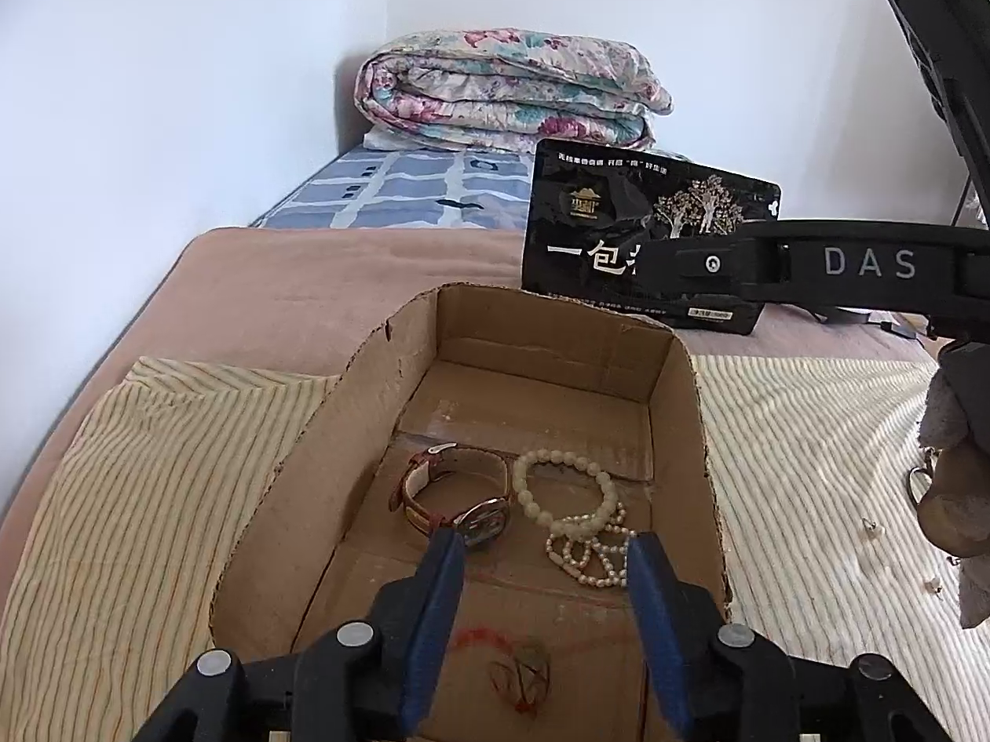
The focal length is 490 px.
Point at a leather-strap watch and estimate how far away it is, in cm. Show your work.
Position in the image: (485, 518)
Edge pixels: (401, 477), (510, 508)
Apparent span = sqrt((510 - 401)^2 + (508 - 477)^2) = 113 px
Real span ≈ 5.6 cm
Depth = focal length * real span / apparent span = 490 * 5.6 / 113 = 24.3 cm
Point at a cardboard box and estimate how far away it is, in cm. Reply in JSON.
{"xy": [511, 373], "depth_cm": 33.4}
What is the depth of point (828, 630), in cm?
21.3
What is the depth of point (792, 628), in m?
0.214
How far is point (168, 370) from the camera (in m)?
0.285
